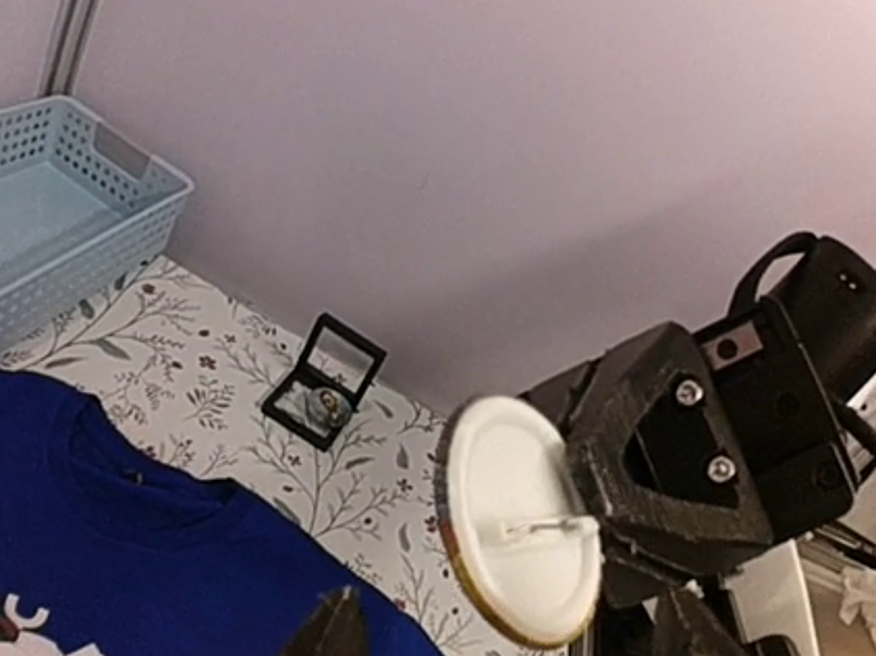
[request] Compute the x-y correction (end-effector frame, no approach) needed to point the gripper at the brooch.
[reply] 1 mm to the right, 7 mm up
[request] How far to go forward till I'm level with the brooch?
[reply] 14 mm
